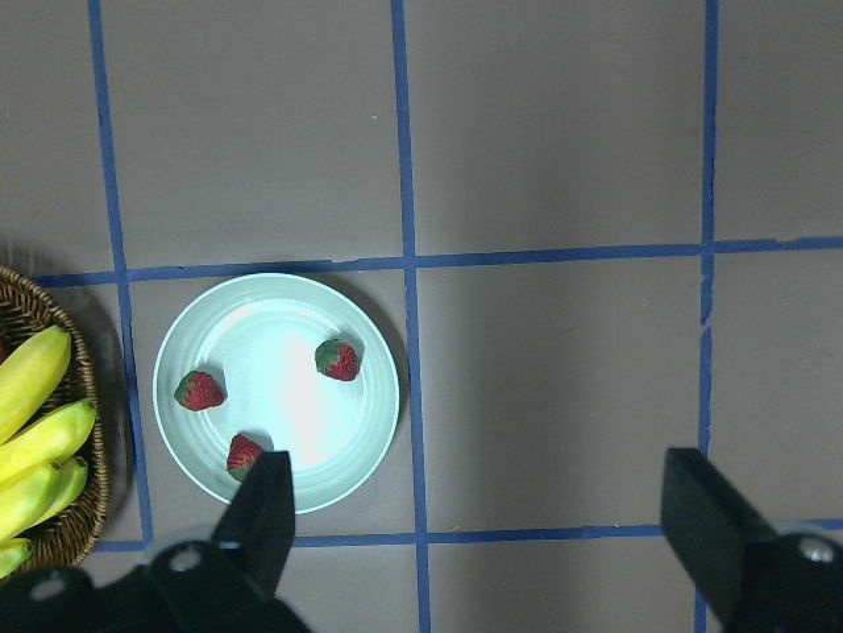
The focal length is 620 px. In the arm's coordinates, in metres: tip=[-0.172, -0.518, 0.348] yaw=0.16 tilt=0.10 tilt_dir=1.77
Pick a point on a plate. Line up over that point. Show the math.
Plate: at (285, 394)
Going straight down, the gripper lands at: (458, 317)
Gap right in the picture ≈ -0.145 m
Gap up in the picture ≈ -0.063 m
Picture right, in the arm's axes = (cos(yaw), sin(yaw)) = (cos(0.16), sin(0.16)) = (0.987, 0.159)
Picture up, in the arm's axes = (-sin(yaw), cos(yaw)) = (-0.159, 0.987)
Move = gap right · picture right + gap up · picture up = -0.145 · (0.987, 0.159) + (-0.063) · (-0.159, 0.987) = (-0.133, -0.085) m
Goal = tip + move = (-0.172, -0.518) + (-0.133, -0.085) = (-0.305, -0.603) m
Length of the move = √((-0.133)² + (-0.085)²) = 0.158 m
Lined up before moving (within 0.02 m)? 0.158 ≥ 0.02, so no
